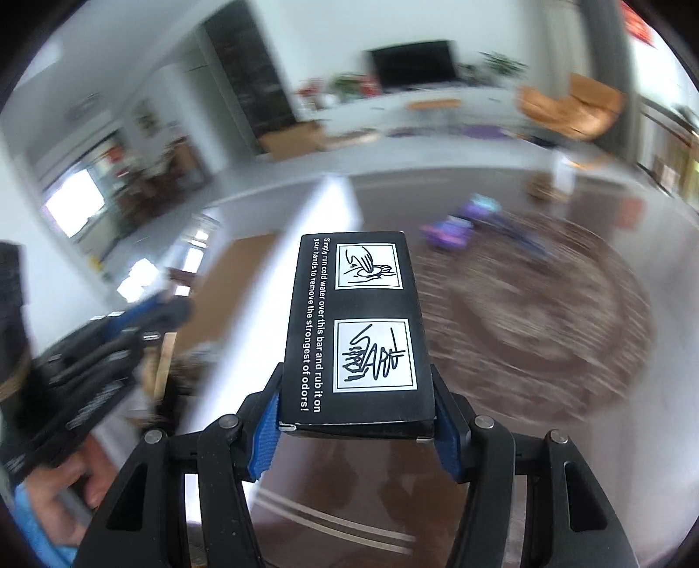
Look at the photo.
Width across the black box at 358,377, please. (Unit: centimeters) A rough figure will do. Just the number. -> 6
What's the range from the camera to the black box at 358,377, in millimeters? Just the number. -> 97
